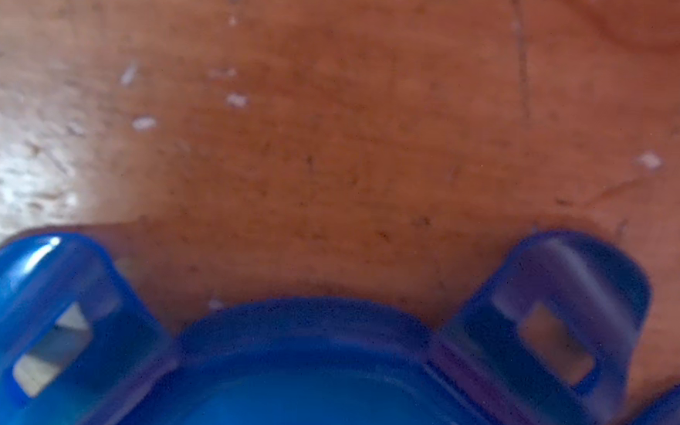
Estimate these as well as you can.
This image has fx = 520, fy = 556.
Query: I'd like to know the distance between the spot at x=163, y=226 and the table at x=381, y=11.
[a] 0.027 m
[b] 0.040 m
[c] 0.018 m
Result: [b]
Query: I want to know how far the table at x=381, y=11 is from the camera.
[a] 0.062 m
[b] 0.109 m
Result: [a]
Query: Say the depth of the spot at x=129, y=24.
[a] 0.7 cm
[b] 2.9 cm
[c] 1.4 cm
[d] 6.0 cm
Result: [d]
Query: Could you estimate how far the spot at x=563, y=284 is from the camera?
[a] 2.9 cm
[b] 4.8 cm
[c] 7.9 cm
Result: [c]
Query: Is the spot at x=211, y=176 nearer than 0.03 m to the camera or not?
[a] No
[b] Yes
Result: [a]
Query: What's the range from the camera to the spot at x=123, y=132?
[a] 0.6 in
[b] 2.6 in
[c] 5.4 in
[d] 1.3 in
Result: [b]
